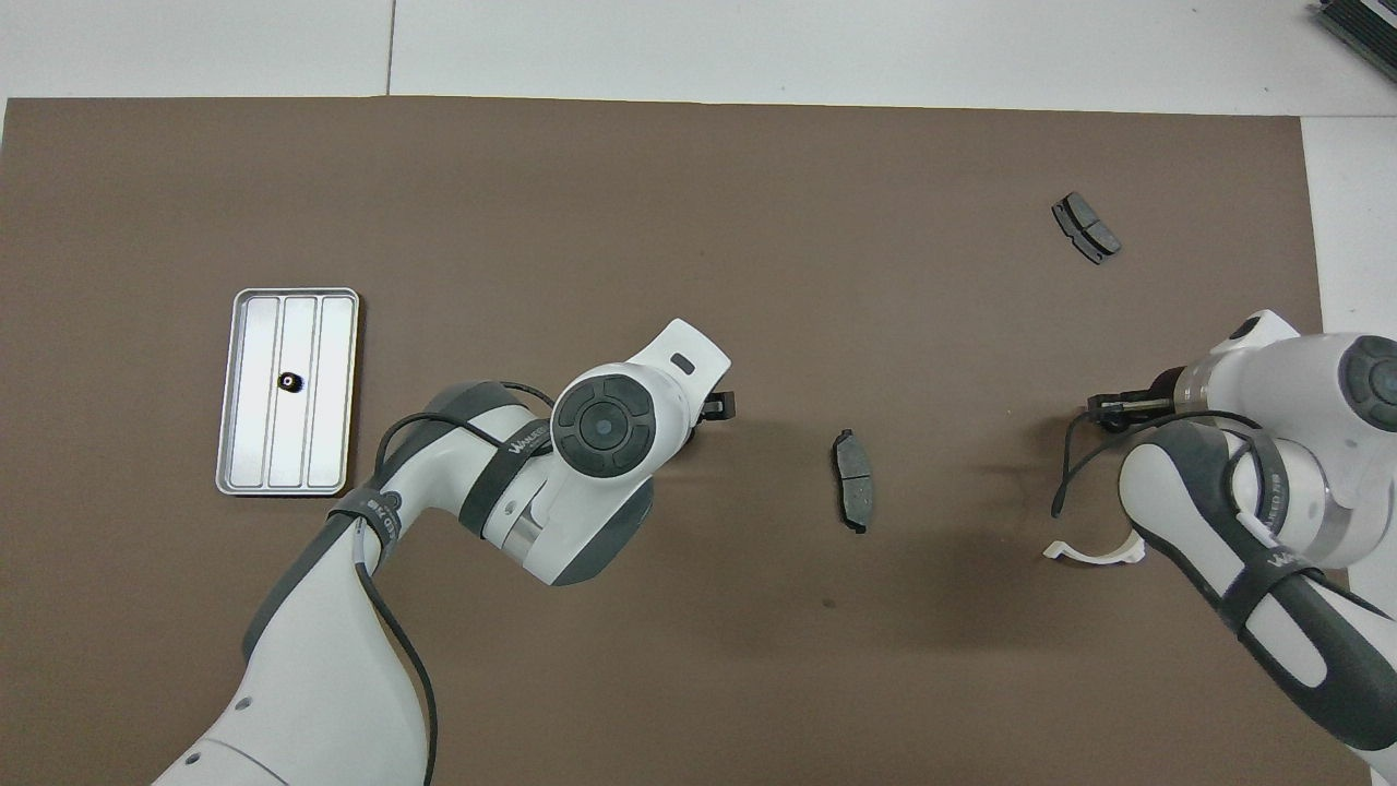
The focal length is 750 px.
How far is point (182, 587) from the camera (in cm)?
83.3
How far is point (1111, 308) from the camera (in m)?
0.895
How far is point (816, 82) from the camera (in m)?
0.936
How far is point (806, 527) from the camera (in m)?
0.860
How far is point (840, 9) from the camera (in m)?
0.959
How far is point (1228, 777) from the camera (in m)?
0.824
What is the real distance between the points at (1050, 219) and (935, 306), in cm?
17.7
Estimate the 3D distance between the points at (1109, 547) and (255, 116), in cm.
114.8
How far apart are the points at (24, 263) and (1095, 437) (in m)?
1.286
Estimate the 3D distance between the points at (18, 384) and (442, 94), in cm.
60.7
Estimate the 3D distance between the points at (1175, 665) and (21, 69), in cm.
156.5
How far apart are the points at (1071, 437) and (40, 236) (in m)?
1.244
